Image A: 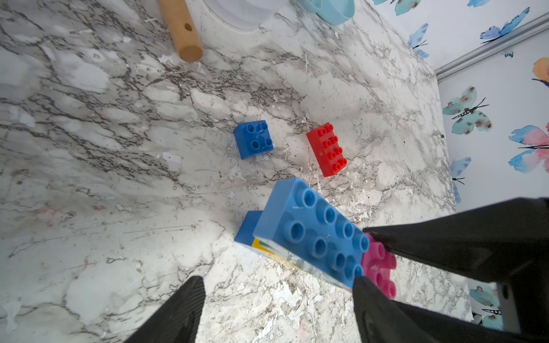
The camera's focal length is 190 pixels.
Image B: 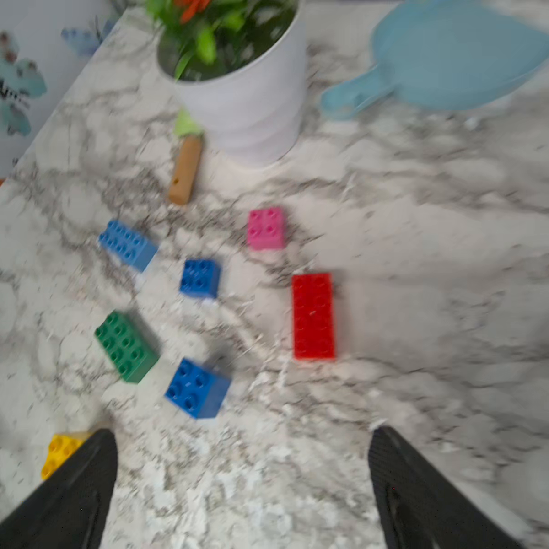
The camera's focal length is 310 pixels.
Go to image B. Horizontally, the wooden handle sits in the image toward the left.
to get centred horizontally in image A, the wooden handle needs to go right.
